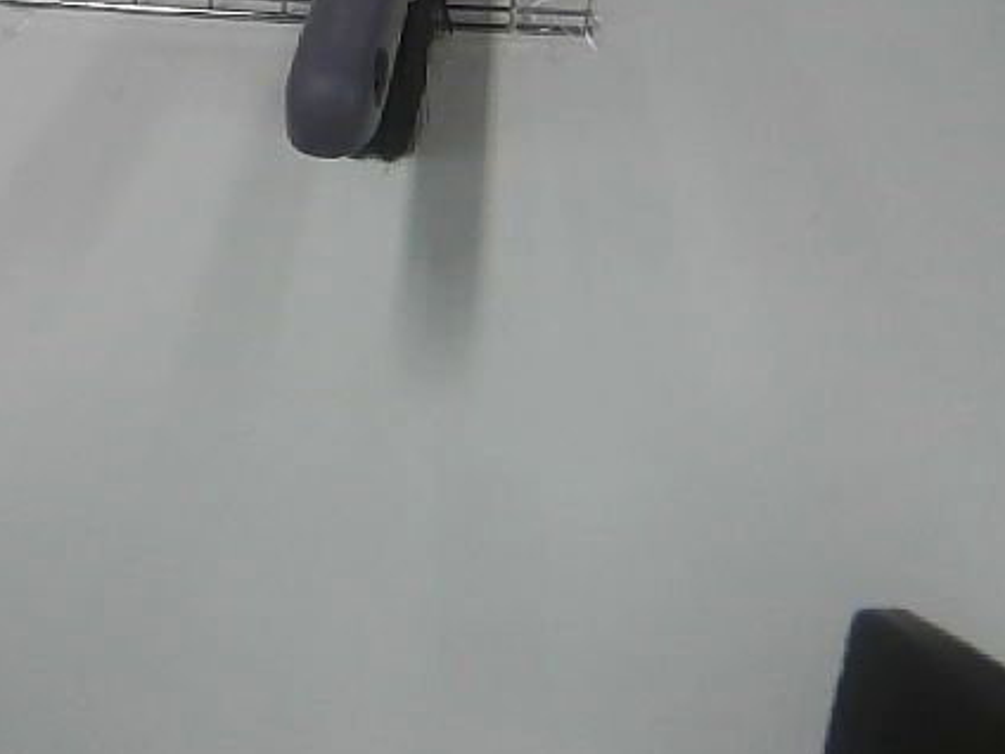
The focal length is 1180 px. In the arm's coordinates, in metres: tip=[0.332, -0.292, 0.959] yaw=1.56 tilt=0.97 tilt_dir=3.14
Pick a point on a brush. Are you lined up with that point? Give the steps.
Brush: pixel (370, 3)
Spot straight below the gripper: below the image
Offset right in the image ≈ 0.003 m
Offset up in the image ≈ 0.252 m
Image right, in the arm's axes = (cos(yaw), sin(yaw)) = (cos(1.56), sin(1.56)) = (0.011, 1.000)
Image up, in the arm's axes = (-sin(yaw), cos(yaw)) = (-1.000, 0.011)
Move = offset right · image right + offset up · image up = 0.003 · (0.011, 1.000) + 0.252 · (-1.000, 0.011) = (-0.252, 0.006) m
Goal = tip + move = (0.332, -0.292) + (-0.252, 0.006) = (0.080, -0.286) m
Length of the move = √((-0.252)² + 0.006²) = 0.252 m
Lined up (within 0.02 m)? 0.252 ≥ 0.02, so no
